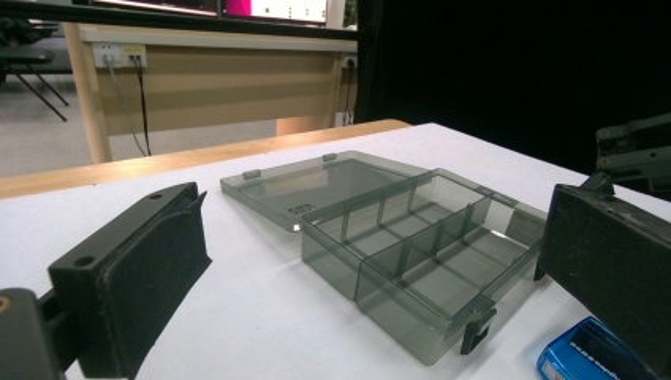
**How far from the camera would you say the blue box located at <584, 358> is?**
202 millimetres

**What distance is the spot at pixel <72, 105> from the camera at?**
2743 millimetres

**Point to any case, then give the depth in mm.**
<412, 244>, 268 millimetres

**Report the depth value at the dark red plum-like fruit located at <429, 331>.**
not found

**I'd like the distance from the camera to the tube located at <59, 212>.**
no tube in this image

**Tell me the depth offset from the spot at pixel <529, 317> to the spot at pixel <113, 46>.**
996 millimetres

